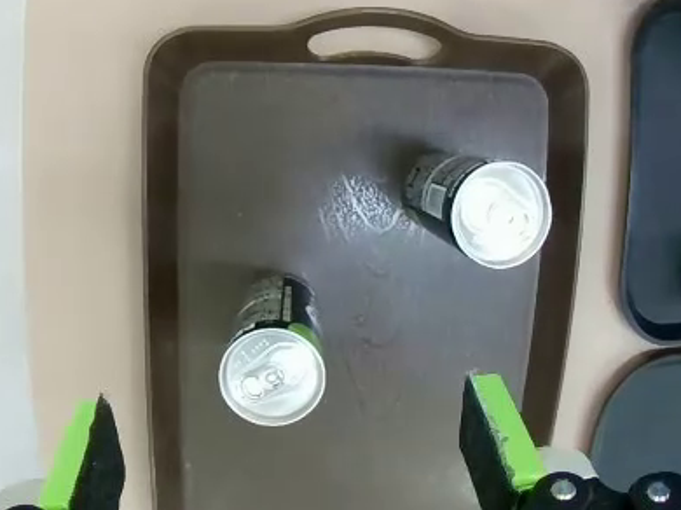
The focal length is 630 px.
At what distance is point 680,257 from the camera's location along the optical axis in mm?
448

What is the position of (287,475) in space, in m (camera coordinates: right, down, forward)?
(-0.036, 0.164, 0.448)

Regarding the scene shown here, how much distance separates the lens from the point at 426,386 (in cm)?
44.4

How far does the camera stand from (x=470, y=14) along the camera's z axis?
39.7cm

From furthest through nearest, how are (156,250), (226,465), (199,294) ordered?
(226,465) → (199,294) → (156,250)

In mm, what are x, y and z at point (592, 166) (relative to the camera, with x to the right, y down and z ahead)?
(182, -60, 427)

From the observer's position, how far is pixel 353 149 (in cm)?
40.3

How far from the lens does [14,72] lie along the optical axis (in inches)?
44.19

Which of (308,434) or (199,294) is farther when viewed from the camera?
(308,434)

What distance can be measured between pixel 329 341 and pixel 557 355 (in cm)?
16.3

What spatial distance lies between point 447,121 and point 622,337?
0.718ft

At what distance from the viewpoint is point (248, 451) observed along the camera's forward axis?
1.446 ft

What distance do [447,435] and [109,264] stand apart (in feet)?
0.893

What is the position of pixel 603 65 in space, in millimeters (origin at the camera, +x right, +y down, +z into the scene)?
(191, -131, 413)

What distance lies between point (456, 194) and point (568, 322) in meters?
0.178

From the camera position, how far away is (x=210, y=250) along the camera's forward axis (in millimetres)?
407

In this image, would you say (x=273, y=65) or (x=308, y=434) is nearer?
(x=273, y=65)

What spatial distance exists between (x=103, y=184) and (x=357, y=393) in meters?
0.225

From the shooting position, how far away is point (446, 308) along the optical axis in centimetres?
43.2

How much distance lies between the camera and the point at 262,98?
1.281 feet

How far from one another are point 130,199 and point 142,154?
1.75 inches

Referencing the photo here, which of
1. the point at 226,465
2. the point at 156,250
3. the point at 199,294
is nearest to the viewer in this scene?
the point at 156,250
